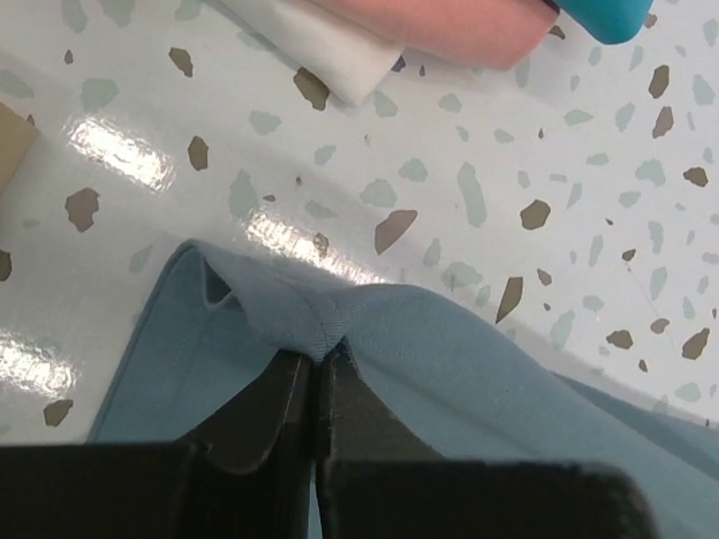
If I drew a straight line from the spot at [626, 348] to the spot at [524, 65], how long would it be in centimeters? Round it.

17

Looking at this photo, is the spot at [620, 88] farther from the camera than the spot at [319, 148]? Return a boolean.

true

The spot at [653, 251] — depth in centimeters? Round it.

30

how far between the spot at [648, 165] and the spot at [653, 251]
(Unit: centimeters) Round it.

5

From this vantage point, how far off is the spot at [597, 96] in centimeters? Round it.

28

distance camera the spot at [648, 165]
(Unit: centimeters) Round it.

29

